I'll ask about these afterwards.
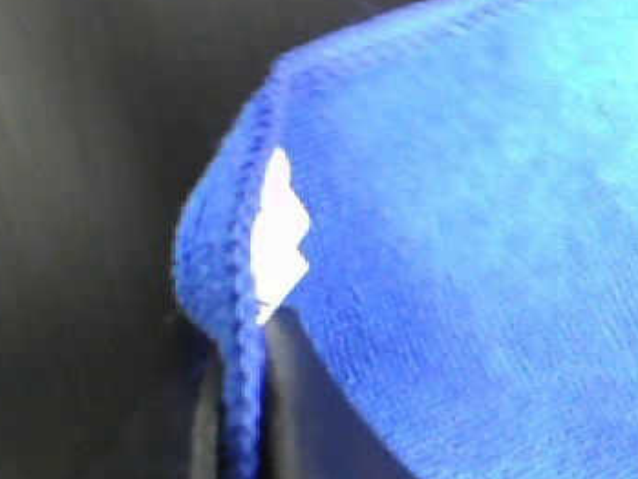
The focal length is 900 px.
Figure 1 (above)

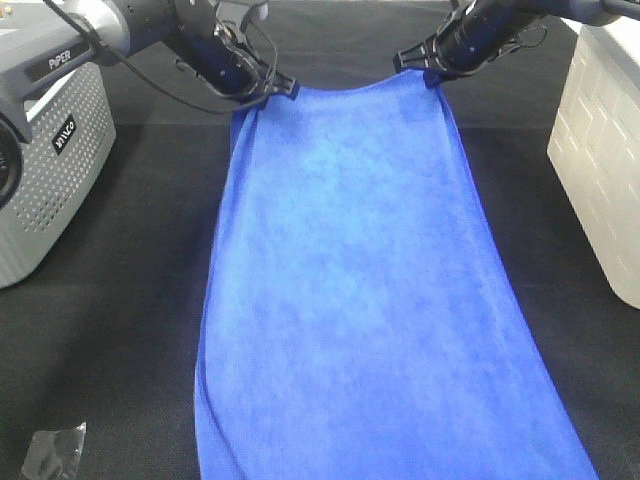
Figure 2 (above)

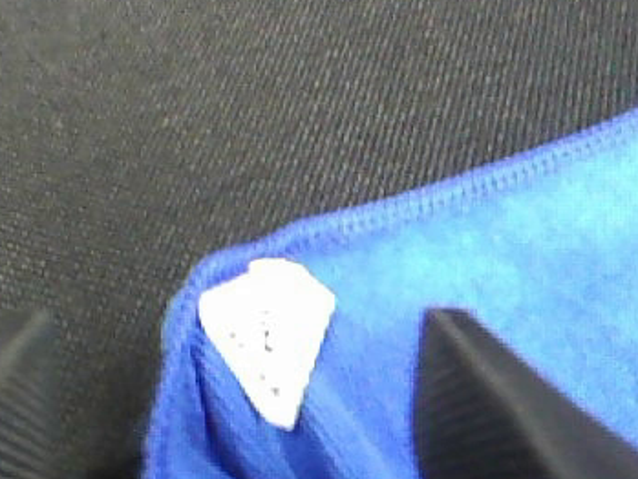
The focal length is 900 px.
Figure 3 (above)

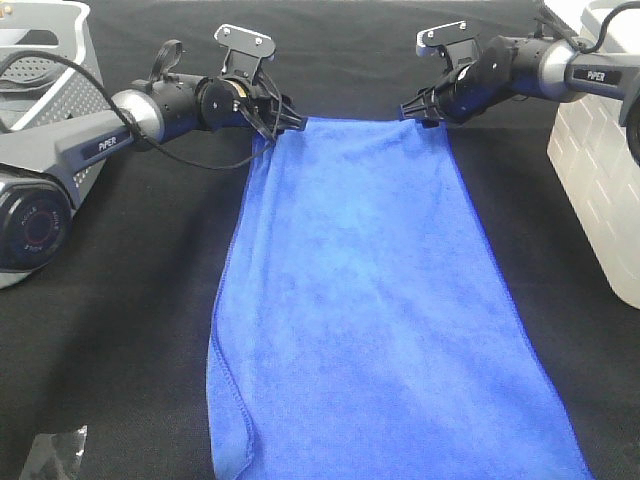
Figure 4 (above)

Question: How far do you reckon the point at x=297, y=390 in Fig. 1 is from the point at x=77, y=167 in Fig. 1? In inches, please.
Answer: roughly 4.0 inches

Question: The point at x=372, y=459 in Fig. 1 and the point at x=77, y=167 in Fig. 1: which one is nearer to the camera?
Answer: the point at x=372, y=459 in Fig. 1

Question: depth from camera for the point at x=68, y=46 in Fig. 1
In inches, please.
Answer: roughly 7.1 inches

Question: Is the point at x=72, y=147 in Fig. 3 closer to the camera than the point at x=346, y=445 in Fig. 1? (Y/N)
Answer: N

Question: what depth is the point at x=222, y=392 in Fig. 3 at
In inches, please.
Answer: roughly 6.4 inches

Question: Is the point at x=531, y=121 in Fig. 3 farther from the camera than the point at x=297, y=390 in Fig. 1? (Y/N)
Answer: Y

